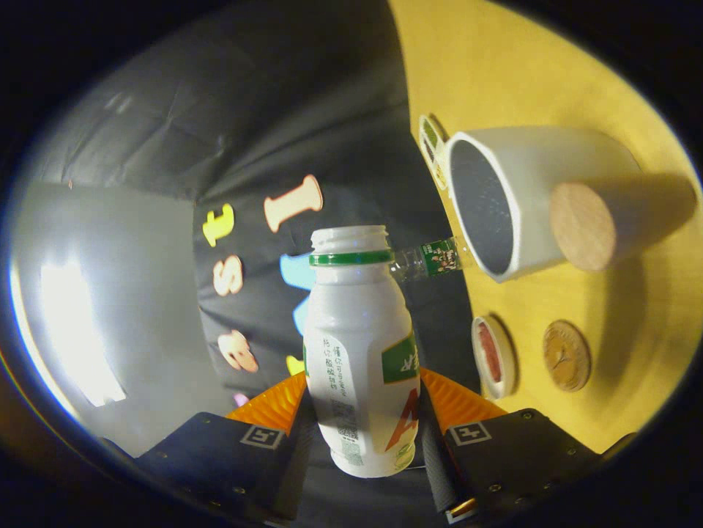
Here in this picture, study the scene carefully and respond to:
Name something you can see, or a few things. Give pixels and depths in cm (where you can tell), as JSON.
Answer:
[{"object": "green label", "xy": [432, 258], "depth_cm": 35.6}, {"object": "yellow table", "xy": [551, 73]}, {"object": "brown round coaster", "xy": [567, 356]}, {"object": "round wooden handle", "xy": [582, 226]}, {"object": "white juice bottle", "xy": [362, 351], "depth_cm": 8.7}, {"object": "white cup", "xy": [537, 182]}]

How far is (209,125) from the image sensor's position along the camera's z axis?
2.215ft

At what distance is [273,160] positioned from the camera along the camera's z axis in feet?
3.187

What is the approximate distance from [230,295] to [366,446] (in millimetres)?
1182

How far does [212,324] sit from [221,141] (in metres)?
1.059

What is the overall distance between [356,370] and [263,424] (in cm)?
4.7

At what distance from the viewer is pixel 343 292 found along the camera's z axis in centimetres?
9.5

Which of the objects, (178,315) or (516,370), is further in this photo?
(178,315)

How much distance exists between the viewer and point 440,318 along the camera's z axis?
68.1cm

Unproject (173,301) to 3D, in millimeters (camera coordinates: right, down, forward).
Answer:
(-1117, 245, 1179)

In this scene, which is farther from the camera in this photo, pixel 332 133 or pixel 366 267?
pixel 332 133

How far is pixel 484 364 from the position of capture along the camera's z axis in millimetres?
365

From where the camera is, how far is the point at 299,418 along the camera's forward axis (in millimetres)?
80

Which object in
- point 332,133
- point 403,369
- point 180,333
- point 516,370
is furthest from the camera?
point 180,333

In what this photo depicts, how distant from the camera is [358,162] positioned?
0.877m

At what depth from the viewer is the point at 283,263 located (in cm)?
96.8

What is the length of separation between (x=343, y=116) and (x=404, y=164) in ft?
1.067

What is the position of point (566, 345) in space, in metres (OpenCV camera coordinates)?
(0.177, 0.075, 0.127)
